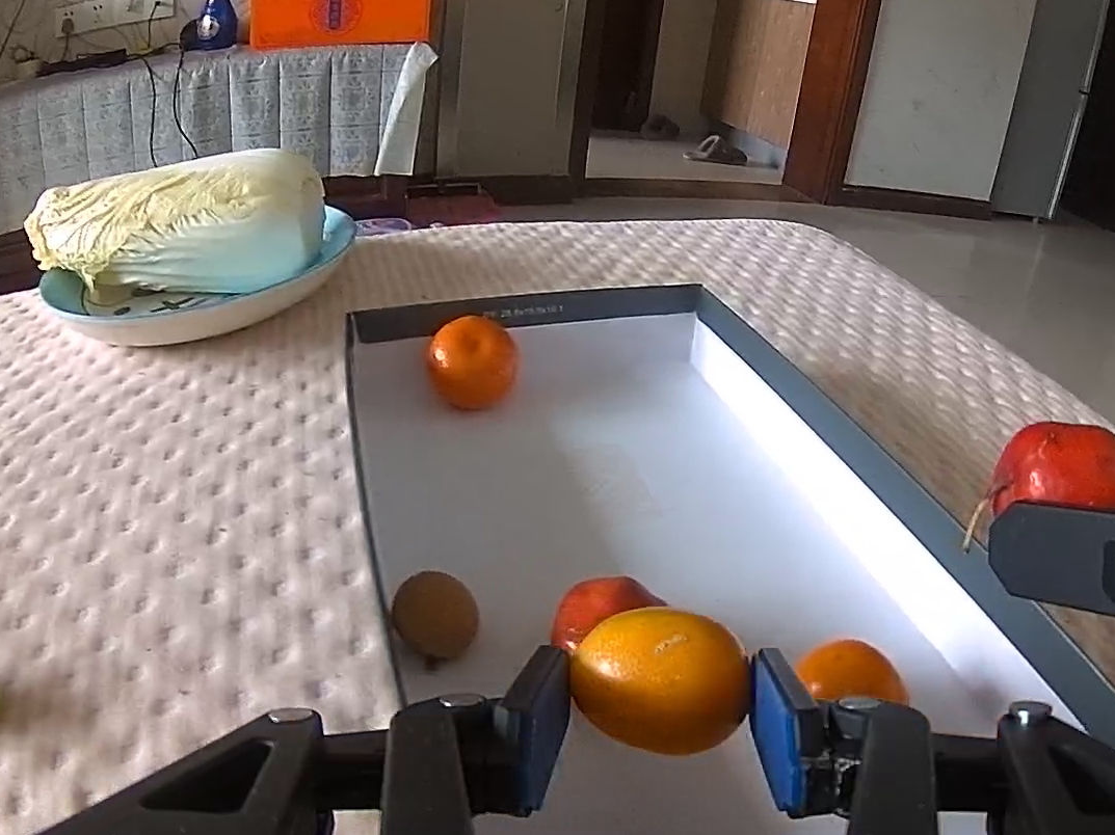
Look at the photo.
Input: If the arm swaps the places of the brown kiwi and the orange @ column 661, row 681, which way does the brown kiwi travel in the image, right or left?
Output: right
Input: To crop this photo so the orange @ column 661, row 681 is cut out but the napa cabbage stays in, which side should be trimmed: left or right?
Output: right
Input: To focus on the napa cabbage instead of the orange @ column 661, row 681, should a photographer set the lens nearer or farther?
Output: farther
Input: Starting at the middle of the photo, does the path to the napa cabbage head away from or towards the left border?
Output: towards
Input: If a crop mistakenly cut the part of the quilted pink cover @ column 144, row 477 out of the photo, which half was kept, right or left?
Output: right
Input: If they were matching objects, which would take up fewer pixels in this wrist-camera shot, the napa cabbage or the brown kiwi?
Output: the napa cabbage
